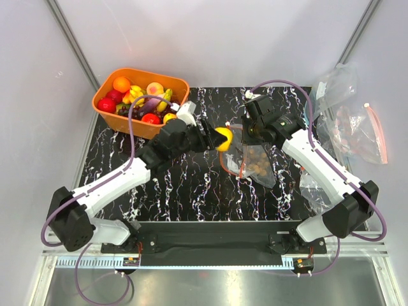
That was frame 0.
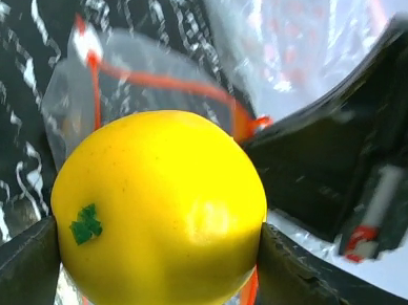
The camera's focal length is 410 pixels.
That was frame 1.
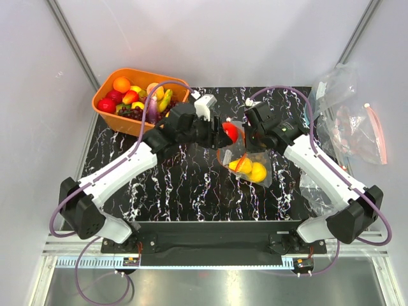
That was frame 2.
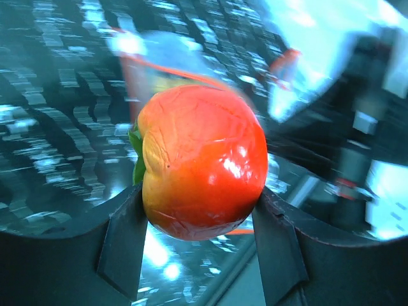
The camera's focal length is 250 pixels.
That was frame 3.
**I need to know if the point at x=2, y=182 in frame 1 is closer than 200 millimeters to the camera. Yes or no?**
no

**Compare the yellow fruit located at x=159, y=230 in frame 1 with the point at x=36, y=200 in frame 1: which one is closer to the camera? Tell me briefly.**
The yellow fruit located at x=159, y=230 in frame 1 is in front.

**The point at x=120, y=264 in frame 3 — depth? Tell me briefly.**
Somewhere near 90 millimeters.

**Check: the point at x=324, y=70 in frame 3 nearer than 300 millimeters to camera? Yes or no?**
no

